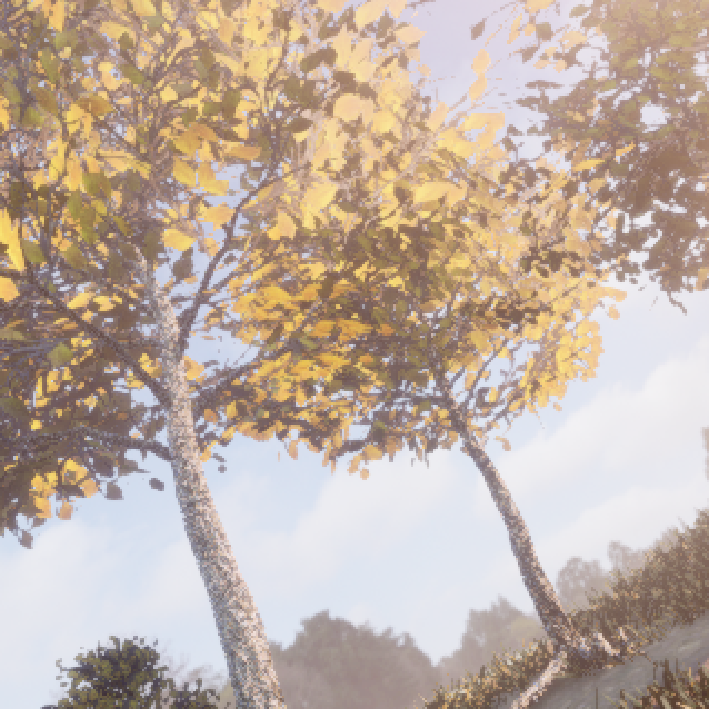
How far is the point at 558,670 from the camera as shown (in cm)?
2311

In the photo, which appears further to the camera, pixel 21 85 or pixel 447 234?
pixel 447 234

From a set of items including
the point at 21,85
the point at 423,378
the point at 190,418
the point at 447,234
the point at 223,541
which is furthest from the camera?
the point at 423,378

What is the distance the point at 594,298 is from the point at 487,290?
269 inches

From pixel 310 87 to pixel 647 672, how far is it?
17611 mm

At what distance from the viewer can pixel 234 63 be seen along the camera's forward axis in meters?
19.2

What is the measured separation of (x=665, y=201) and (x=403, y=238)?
8284 mm

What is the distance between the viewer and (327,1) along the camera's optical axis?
1769 cm

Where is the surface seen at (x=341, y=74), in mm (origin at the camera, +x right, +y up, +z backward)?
(-386, 8094, -19256)

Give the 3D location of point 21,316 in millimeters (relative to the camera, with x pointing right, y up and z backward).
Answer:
(-11677, 1538, -24938)

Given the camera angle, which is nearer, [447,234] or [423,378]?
[447,234]

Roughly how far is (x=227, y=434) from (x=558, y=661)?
13.3 m

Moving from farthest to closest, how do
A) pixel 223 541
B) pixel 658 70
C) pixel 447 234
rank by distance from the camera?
pixel 447 234, pixel 223 541, pixel 658 70

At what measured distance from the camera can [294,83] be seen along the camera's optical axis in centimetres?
1914

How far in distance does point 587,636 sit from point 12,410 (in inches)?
745

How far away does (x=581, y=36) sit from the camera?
21.2 meters

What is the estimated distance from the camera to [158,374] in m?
31.4

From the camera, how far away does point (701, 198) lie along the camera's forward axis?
17839 millimetres

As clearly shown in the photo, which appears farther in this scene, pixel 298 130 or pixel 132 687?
pixel 298 130

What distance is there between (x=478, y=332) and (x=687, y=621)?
32.0 ft

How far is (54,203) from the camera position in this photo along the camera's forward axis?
1895 centimetres

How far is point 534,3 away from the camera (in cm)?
1988

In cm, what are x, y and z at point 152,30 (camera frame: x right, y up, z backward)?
(-771, 1244, -2531)
